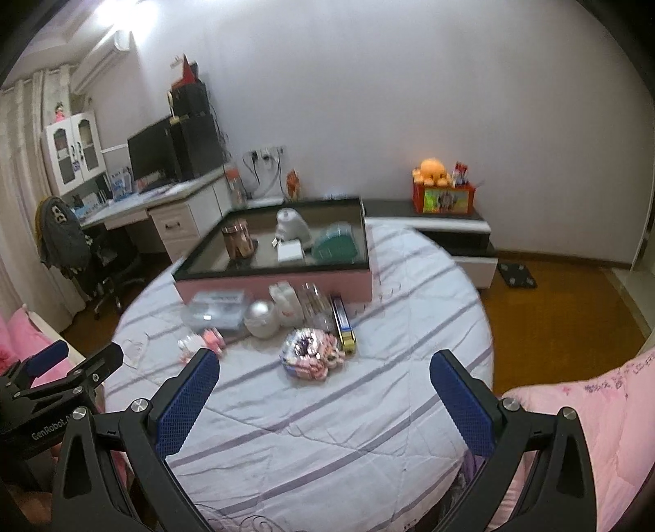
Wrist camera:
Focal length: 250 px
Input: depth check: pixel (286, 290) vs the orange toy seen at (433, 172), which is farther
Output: The orange toy seen at (433, 172).
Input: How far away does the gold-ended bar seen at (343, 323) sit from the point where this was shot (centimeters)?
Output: About 27.0 centimeters.
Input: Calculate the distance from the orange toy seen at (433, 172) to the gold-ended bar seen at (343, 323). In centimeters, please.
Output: About 116.2 centimeters.
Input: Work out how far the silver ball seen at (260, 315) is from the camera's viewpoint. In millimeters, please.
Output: About 275 millimeters.
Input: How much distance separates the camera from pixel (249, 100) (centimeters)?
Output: About 118.5 centimeters.
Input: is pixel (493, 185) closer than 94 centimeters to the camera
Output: No.
